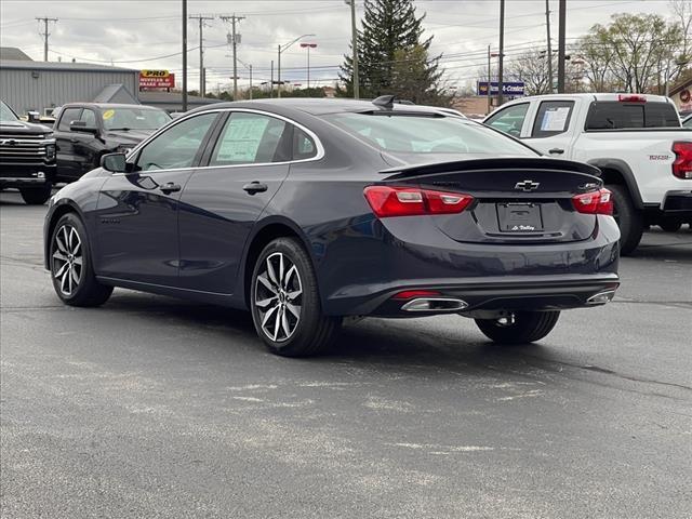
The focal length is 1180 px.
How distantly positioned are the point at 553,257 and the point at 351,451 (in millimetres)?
2187

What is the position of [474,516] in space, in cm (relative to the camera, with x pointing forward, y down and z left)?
(429, 94, -47)

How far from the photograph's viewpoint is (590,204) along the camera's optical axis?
712cm

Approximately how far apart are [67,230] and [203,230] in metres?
1.96

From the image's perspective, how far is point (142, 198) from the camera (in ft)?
28.0

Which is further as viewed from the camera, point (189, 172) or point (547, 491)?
point (189, 172)

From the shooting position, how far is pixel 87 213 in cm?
913

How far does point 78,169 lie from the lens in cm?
2441

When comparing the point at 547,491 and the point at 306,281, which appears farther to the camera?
the point at 306,281

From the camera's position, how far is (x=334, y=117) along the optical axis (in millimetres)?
7512

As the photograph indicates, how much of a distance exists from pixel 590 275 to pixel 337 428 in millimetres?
2162

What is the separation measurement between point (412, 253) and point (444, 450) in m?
1.62

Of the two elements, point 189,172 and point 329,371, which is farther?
point 189,172

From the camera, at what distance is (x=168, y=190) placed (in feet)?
27.0

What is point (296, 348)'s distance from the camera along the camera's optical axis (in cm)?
712

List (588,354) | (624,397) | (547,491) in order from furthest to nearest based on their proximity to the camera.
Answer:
1. (588,354)
2. (624,397)
3. (547,491)

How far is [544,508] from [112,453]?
1.91m

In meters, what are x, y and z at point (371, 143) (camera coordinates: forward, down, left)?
(7.12, -0.70, -0.15)

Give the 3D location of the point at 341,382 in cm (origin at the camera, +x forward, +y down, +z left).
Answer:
(661, 69, 3)

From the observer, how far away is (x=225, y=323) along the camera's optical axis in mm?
8695

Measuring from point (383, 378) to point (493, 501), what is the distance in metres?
2.30

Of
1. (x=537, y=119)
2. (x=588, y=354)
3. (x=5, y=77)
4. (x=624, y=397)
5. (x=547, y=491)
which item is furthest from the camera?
(x=5, y=77)

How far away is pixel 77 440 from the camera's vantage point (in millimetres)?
5328
